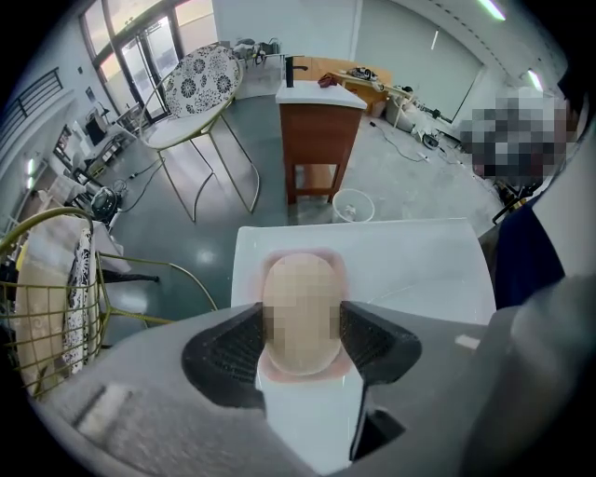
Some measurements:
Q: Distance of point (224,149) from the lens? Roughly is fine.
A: Approximately 103 cm.
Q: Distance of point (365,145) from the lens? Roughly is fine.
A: Approximately 160 cm.
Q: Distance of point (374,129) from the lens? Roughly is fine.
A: Approximately 188 cm.
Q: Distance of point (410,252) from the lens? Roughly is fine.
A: Approximately 15 cm.
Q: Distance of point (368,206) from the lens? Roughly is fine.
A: Approximately 87 cm.
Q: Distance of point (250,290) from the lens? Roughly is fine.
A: Approximately 13 cm.
